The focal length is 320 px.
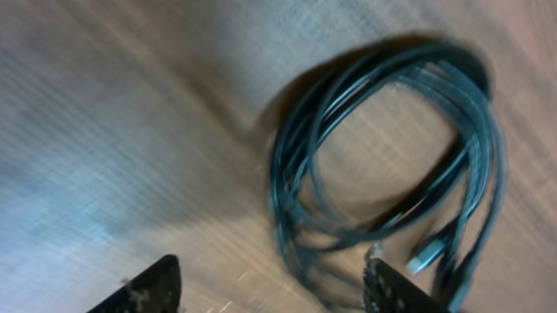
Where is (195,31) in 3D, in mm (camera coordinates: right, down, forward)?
(-29, -44, 112)

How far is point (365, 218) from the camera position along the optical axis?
173 mm

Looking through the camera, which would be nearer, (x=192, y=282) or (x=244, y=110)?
(x=244, y=110)

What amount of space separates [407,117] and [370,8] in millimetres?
53

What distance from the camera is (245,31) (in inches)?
4.57

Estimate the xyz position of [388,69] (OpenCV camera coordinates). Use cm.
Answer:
(4.4, -3.5, 12.9)

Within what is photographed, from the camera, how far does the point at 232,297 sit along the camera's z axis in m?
0.174

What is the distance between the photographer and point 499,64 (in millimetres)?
151

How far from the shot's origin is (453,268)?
0.206m

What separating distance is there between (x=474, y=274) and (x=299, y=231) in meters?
0.148

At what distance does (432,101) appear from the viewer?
15.0 cm

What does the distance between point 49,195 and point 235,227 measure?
0.077 m

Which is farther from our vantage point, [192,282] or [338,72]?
[192,282]

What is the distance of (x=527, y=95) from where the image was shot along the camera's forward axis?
0.163 meters

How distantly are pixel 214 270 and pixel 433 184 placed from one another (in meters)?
0.123

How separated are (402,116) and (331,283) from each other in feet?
0.346

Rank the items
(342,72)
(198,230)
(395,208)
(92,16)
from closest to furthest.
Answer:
(92,16) → (342,72) → (198,230) → (395,208)

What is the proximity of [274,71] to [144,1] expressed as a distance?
50mm

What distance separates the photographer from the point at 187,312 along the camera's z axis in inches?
6.73

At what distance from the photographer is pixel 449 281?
0.208m

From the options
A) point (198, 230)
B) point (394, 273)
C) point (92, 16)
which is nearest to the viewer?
point (394, 273)

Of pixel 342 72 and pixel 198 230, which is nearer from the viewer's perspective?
pixel 342 72

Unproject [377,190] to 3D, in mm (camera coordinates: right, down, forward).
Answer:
(51, 18, 166)
